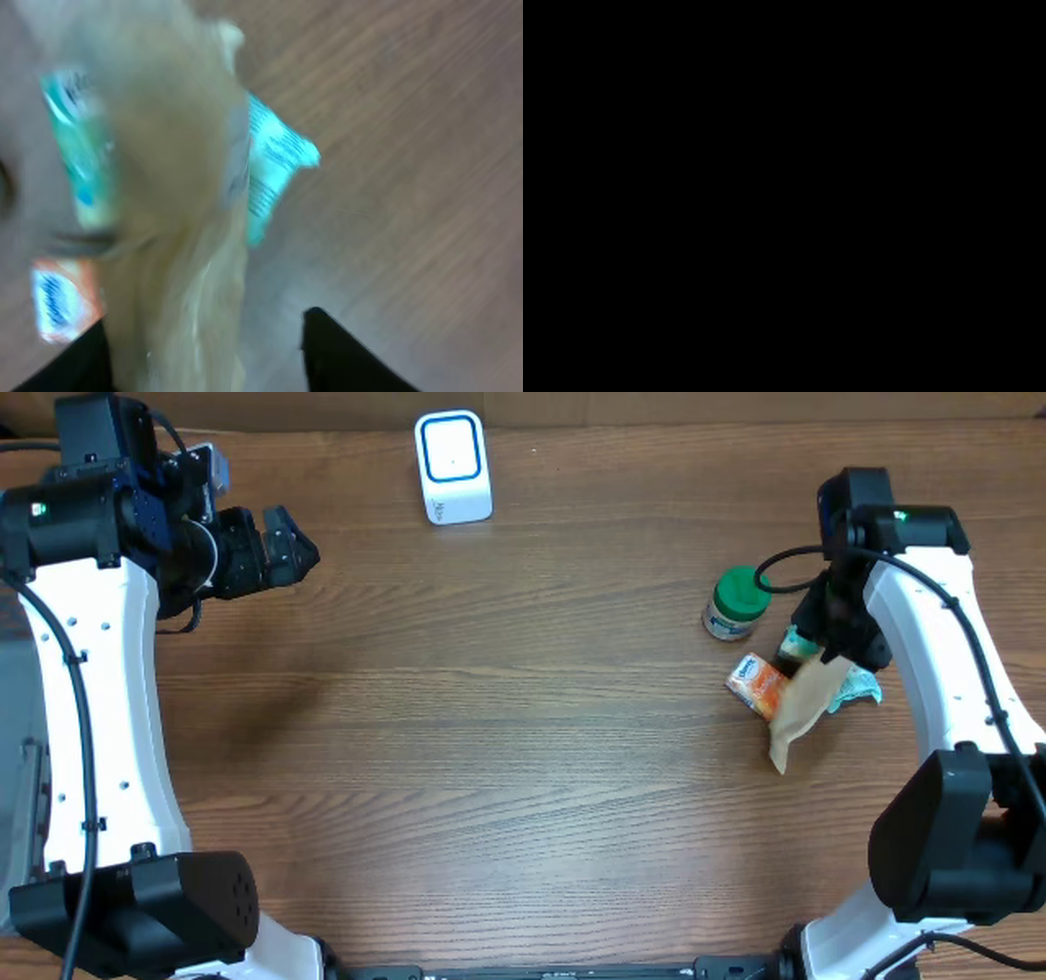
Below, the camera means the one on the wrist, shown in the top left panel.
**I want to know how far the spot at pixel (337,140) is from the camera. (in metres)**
0.240 m

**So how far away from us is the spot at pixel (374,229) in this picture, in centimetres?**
26.0 cm

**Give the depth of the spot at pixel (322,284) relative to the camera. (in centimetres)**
25.5 cm

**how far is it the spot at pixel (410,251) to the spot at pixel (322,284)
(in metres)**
0.072 m

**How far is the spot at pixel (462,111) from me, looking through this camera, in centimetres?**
26.5 cm

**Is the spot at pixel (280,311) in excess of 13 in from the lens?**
no

